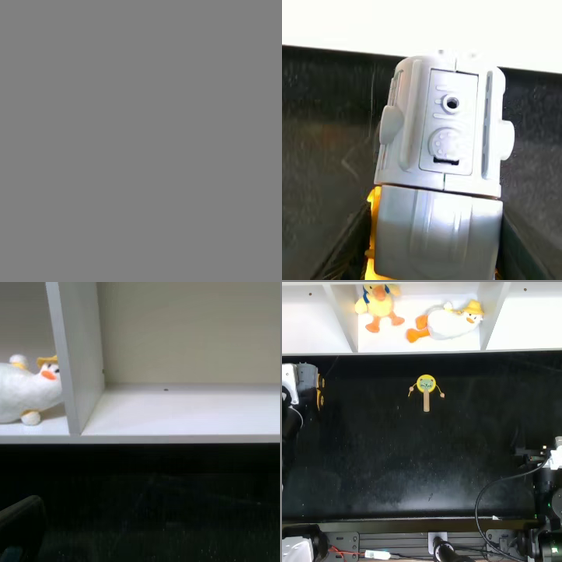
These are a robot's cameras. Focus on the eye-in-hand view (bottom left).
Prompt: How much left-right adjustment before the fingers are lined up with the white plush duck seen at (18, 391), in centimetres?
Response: Probably 18.5 cm to the left.

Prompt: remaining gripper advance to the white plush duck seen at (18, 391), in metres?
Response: Approx. 0.213 m.

